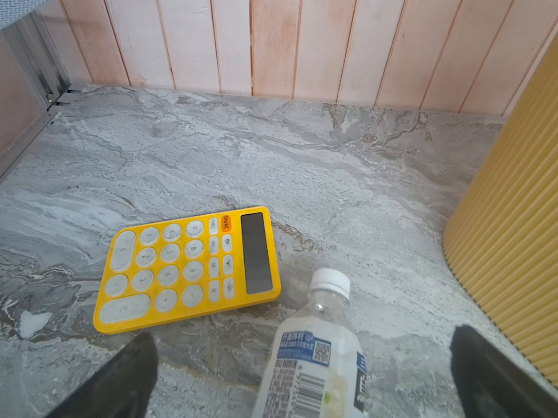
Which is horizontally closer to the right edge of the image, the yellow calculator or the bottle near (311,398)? the bottle
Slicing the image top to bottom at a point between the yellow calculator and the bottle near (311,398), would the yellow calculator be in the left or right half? left
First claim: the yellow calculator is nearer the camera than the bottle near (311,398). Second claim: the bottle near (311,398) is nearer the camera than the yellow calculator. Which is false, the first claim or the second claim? the first claim
